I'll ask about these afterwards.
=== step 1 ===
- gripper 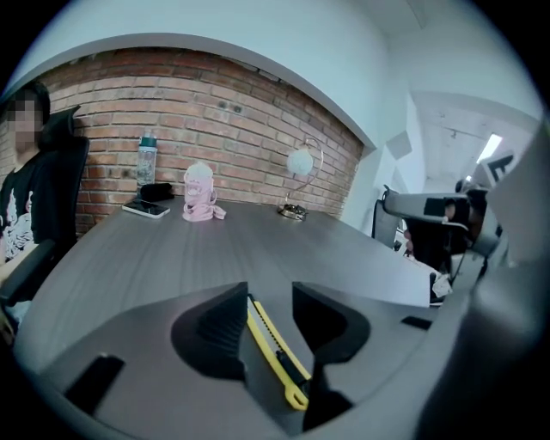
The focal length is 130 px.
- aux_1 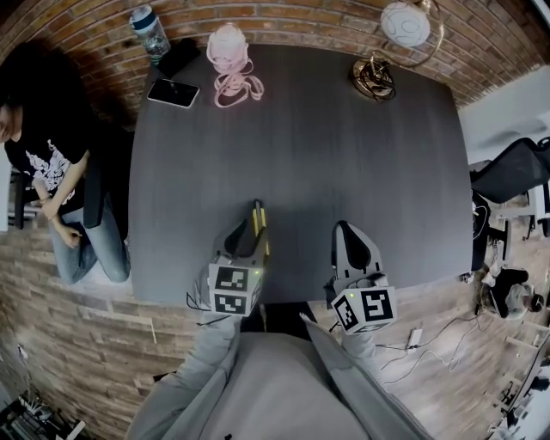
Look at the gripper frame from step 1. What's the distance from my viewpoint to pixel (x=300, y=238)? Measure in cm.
Approx. 42.9 cm.
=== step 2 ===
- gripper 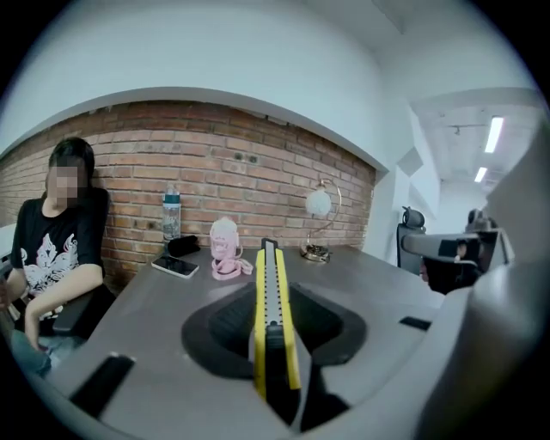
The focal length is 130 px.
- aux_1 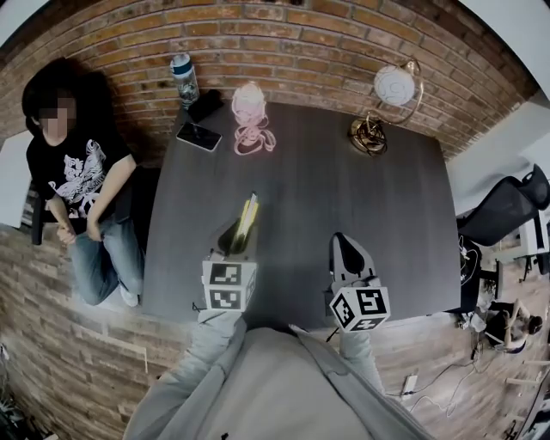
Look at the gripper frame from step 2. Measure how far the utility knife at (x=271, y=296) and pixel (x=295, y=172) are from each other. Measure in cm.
Approx. 66.3 cm.
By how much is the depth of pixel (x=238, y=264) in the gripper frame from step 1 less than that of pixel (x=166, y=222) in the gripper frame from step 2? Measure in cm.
18.5 cm.
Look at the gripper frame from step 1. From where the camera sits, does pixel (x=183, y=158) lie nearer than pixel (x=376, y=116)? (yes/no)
Yes.
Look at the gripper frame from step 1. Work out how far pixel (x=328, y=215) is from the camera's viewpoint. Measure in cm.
Approx. 92.2 cm.
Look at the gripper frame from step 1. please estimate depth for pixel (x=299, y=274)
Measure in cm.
Approx. 25.7 cm.
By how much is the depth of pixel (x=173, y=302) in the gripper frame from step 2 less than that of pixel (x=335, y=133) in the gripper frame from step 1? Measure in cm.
51.2 cm.
